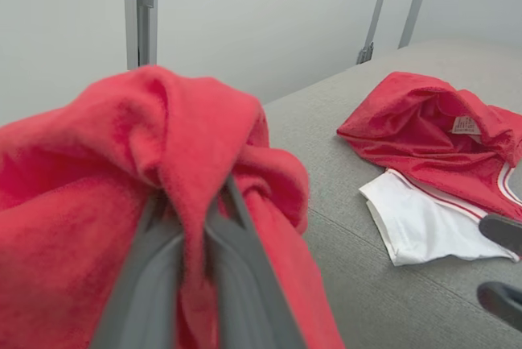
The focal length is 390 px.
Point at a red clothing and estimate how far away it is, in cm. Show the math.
Position in the image: (421, 128)
Endpoints: (430, 184), (468, 92)
Size in pixels = sqrt((468 - 430)^2 + (184 - 92)^2) = 100 px
Actual size: about 10.4 cm
Depth = focal length * actual size / size in pixels = 390 * 10.4 / 100 = 40.6 cm
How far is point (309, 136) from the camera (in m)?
0.54
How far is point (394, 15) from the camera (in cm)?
142.5
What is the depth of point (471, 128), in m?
0.43
